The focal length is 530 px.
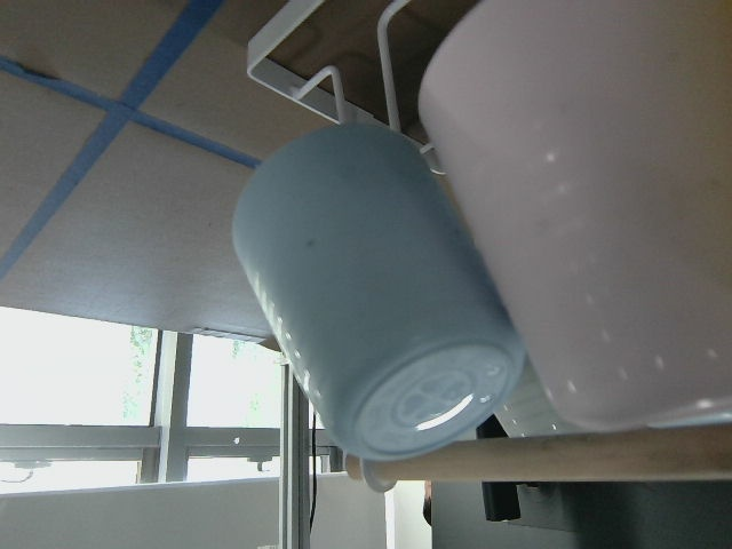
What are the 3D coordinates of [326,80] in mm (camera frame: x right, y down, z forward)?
(-19, -88, 242)

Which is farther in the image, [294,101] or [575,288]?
[294,101]

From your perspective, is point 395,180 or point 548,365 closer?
point 548,365

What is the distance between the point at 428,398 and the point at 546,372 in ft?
0.125

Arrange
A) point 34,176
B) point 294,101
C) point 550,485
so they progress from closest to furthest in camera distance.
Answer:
point 294,101 → point 34,176 → point 550,485

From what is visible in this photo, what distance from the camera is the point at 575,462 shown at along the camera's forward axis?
148mm

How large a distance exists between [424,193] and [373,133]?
0.027 metres

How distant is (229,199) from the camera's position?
349mm

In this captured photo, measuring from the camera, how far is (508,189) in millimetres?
107

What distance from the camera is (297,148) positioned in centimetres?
16.0

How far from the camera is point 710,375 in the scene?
8.4 cm

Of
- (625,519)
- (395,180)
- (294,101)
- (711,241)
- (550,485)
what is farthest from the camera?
(550,485)

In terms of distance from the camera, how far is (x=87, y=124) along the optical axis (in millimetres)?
269

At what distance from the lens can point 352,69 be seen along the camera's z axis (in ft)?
0.780

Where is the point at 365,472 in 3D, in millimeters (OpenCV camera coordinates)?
(-1, 76, 201)

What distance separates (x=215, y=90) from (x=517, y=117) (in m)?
0.186

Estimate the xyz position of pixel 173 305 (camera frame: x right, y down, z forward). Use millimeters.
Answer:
(-208, 36, 566)

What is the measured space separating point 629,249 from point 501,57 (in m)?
0.044

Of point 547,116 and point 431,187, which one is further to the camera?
point 431,187

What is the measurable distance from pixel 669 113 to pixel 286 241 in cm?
9.9

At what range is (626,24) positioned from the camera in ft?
0.297

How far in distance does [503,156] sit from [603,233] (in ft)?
0.085

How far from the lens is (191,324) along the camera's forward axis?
640 millimetres
